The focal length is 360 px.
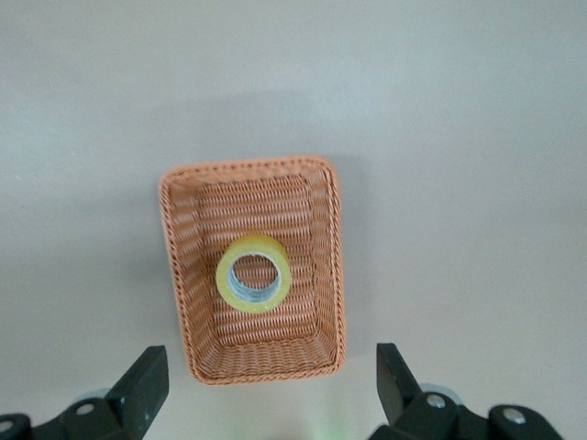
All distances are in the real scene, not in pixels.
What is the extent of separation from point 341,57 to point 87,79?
1.176 feet

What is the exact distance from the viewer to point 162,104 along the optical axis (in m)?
0.505

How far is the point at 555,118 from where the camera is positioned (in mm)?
522

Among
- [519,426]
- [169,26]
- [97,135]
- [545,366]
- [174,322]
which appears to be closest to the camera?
[519,426]

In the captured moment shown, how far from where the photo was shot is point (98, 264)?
56.0 cm

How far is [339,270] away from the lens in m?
0.506

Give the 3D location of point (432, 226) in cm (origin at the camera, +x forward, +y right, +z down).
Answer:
(55.8, 21.5, 0.9)

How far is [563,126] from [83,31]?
70.0cm

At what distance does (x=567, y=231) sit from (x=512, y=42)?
307mm

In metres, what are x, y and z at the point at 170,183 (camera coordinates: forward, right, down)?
(0.484, -0.172, -0.052)

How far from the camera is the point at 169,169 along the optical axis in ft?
1.729

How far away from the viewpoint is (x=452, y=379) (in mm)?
624

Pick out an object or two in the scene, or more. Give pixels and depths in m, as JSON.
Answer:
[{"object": "basket", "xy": [265, 352], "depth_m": 0.580}, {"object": "tape", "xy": [285, 275], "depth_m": 0.527}]

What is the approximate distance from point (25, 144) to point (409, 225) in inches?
23.14

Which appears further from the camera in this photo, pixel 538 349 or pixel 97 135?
pixel 538 349

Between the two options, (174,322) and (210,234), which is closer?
(210,234)

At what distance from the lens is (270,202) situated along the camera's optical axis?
1.770 feet

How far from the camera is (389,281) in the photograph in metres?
0.579
